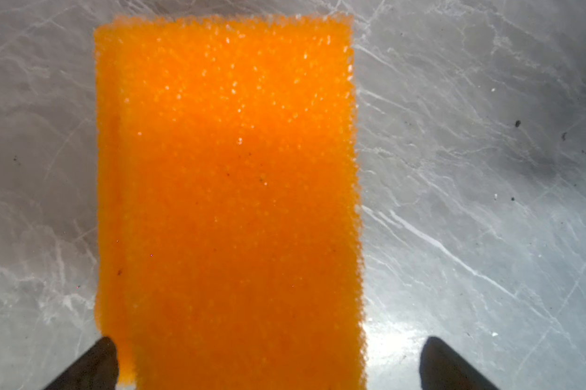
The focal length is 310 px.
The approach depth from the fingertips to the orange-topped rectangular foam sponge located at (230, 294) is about 0.007 m.
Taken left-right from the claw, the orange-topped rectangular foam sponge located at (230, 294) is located 0.011 m left.
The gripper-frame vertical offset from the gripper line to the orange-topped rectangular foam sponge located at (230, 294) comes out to 0.018 m up.
